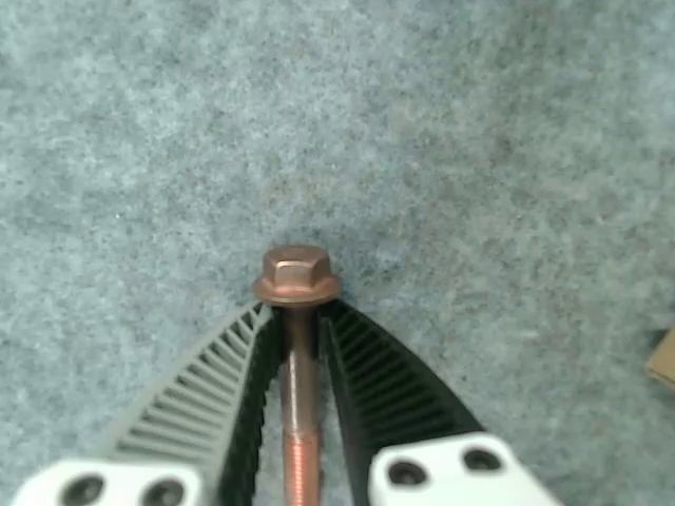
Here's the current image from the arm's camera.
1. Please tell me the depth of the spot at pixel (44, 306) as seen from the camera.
11.8 centimeters
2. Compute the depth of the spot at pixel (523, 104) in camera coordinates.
11.3 centimeters
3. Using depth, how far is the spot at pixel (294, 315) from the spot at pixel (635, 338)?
8.8 centimeters
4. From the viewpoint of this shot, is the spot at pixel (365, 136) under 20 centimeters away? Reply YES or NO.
YES
